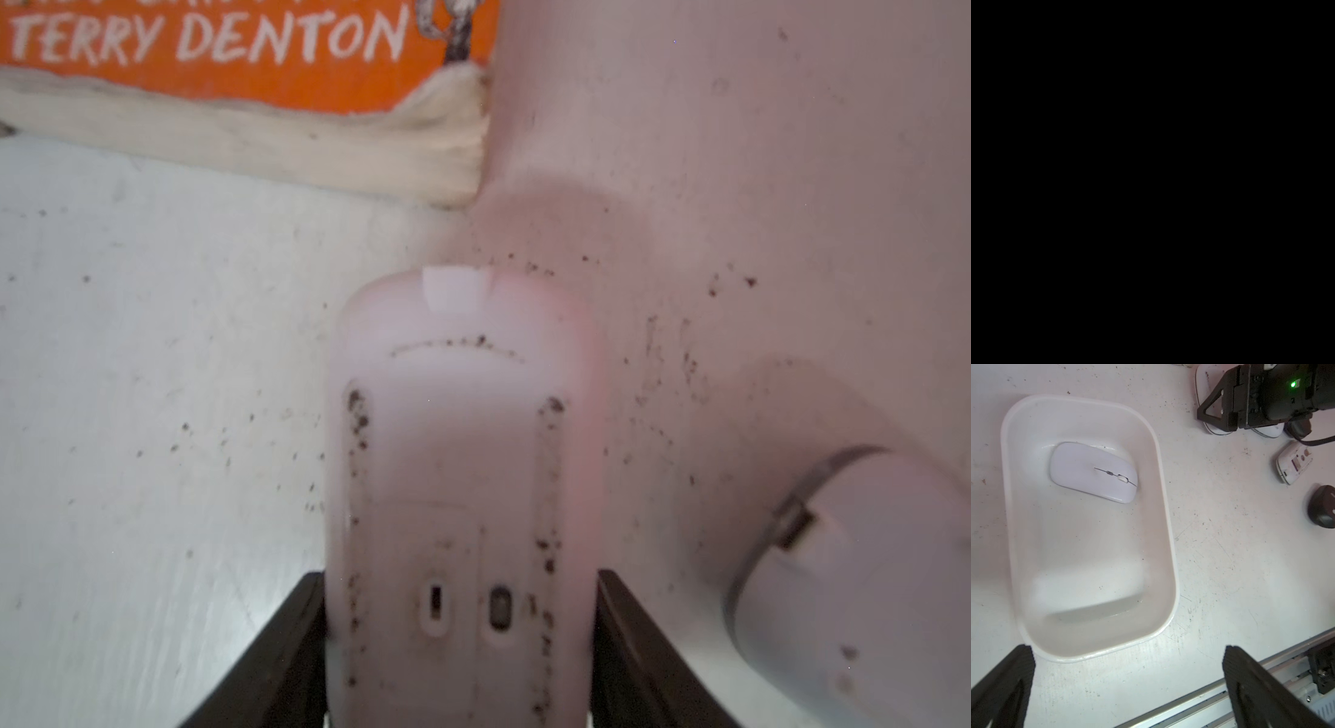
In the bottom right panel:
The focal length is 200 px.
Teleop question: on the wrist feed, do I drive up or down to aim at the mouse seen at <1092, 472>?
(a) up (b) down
a
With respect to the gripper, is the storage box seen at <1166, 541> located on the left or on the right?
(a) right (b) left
a
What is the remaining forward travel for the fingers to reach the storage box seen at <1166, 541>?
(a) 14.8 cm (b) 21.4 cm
a
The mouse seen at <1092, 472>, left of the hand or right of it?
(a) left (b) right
a
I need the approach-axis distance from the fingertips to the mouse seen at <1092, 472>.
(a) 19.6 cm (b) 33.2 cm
a
